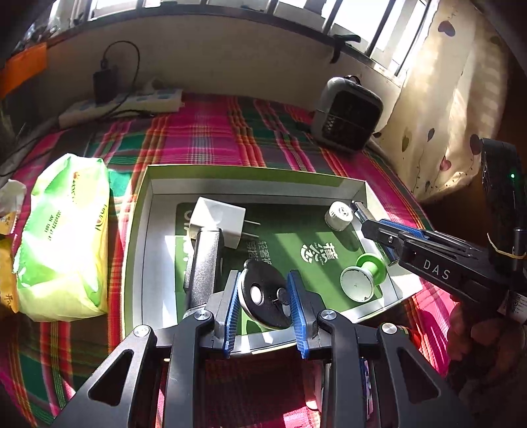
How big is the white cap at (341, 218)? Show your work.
Actual span ~ 2.7 cm
Edges: (328, 208), (349, 224)
Span in pixels = sqrt((349 - 328)**2 + (224 - 208)**2) = 26 px
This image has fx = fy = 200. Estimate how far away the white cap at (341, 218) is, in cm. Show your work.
Depth = focal length * actual span / span in pixels = 200 * 2.7 / 26 = 20.8 cm
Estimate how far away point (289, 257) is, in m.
0.17
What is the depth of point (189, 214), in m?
0.17
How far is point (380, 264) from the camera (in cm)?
15.3
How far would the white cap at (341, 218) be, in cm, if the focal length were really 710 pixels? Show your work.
Depth = focal length * actual span / span in pixels = 710 * 2.7 / 26 = 73.7 cm
